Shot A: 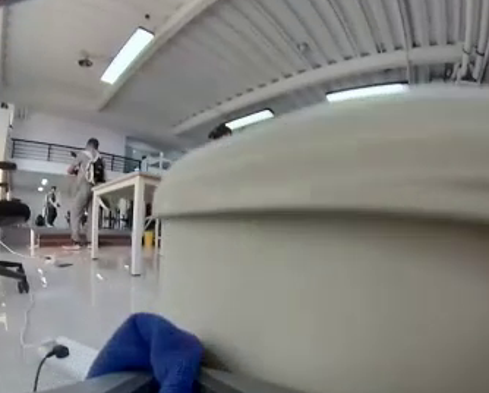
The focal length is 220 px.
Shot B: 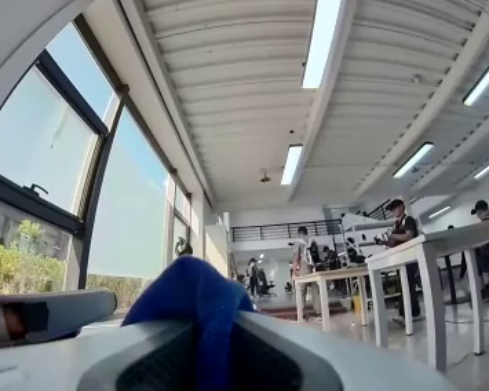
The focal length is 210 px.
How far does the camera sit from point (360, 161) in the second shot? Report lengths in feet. 13.1 ft
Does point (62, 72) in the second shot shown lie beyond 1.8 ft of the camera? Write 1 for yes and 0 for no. 1
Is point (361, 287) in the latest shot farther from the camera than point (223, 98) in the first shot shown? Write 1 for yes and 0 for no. 0
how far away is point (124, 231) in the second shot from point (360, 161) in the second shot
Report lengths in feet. 14.0 ft
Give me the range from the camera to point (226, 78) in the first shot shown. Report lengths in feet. 11.7 ft
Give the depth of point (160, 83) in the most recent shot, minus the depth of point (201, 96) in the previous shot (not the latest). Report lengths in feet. -6.6 ft
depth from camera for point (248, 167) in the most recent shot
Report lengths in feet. 13.1 ft
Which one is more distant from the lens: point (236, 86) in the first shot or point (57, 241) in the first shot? Point (236, 86) in the first shot
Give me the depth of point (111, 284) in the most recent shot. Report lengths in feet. 4.7 ft
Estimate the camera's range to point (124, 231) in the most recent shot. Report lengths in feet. 5.8 ft
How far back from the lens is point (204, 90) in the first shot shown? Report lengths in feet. 12.6 ft
